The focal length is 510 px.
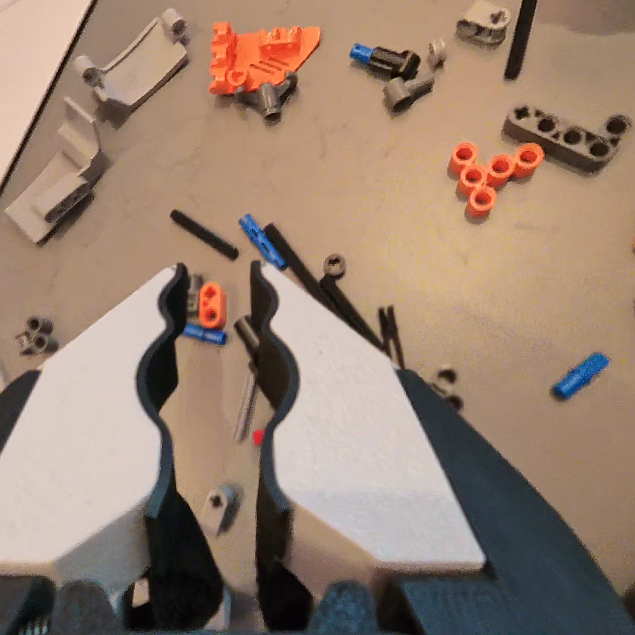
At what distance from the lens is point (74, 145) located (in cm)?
18.9

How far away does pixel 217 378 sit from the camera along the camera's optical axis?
17.7cm

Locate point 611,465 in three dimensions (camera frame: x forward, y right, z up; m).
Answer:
(0.161, 0.079, -0.042)

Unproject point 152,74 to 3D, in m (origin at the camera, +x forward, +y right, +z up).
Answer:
(0.199, -0.068, 0.099)

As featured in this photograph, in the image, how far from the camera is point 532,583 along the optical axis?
0.219 feet

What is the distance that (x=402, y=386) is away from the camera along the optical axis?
0.311ft

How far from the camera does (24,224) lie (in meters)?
0.193

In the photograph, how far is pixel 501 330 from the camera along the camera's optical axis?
171 mm

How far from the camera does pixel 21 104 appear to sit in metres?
0.204

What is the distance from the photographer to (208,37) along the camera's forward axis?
0.660ft
